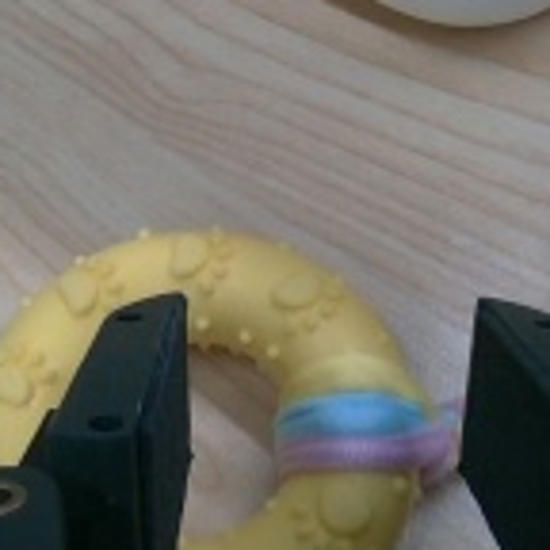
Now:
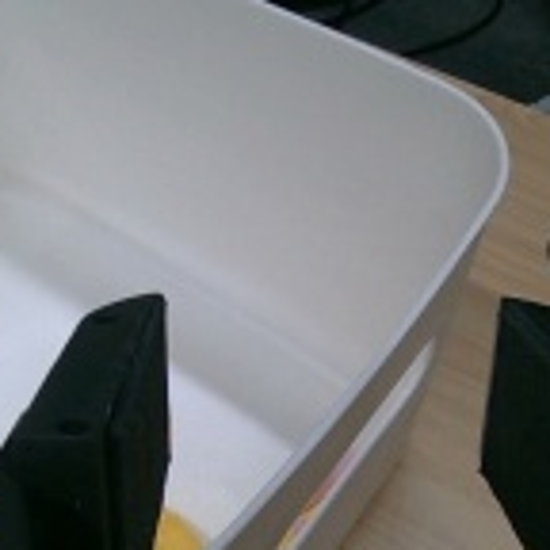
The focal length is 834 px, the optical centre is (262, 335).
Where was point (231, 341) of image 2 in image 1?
out of view
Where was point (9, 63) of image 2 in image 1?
out of view
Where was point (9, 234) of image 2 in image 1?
out of view
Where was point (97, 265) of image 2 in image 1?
out of view
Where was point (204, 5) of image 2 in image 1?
out of view
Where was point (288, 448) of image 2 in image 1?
out of view
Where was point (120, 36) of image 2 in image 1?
out of view
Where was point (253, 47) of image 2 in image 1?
out of view
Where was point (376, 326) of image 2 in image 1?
out of view
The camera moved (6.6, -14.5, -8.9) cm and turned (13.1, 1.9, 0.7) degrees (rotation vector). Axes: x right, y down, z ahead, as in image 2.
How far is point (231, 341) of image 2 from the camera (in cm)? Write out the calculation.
Match in image 1: out of view, so can't triangulate
Estimated depth ≈ 35.6 cm
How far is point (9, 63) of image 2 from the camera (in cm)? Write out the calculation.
Match in image 1: out of view, so can't triangulate
Estimated depth ≈ 34.7 cm
